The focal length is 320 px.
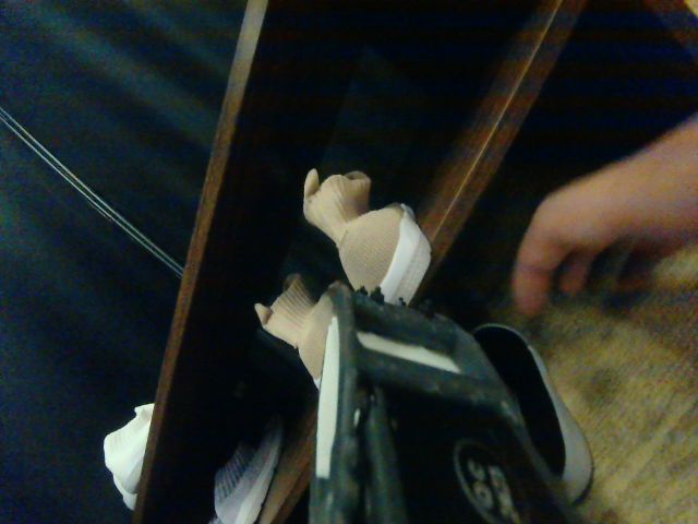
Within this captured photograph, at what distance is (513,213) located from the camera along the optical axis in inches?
12.39

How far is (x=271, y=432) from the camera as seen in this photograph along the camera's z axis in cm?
35.9

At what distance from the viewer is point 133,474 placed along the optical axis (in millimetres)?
306

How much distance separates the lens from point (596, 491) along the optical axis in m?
0.150
